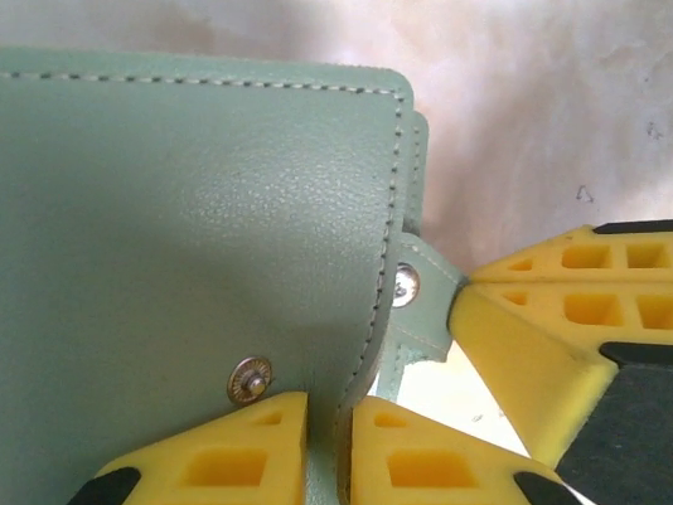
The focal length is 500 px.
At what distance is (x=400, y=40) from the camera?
0.352ft

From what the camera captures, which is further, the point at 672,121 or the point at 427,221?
the point at 672,121

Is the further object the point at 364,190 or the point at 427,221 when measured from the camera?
the point at 427,221

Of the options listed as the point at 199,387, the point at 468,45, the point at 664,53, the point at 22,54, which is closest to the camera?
the point at 22,54

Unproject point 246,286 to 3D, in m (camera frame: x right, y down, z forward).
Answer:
(-0.014, 0.005, 0.077)

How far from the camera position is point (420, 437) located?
75mm

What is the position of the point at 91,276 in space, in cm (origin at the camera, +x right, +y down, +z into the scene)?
(-3.3, 0.3, 6.6)

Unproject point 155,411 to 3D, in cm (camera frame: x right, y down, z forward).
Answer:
(-2.8, 2.4, 7.5)

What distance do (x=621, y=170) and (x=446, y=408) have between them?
11.3cm

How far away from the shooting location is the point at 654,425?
93mm

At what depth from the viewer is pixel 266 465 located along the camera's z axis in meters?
0.067

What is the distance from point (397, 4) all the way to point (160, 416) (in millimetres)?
92

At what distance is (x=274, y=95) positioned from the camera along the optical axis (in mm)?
70

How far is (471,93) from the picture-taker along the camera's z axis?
0.126m

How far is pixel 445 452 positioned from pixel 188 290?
4.4 cm

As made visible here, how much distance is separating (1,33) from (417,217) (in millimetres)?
85

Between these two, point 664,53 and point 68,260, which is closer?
point 68,260

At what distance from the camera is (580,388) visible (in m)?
0.094

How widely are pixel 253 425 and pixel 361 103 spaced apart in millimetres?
53

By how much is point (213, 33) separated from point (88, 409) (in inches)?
2.47

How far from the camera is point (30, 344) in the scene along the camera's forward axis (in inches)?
2.59

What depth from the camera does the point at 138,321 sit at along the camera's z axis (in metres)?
0.070

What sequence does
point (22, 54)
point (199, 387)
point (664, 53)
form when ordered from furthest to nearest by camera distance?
point (664, 53) → point (199, 387) → point (22, 54)
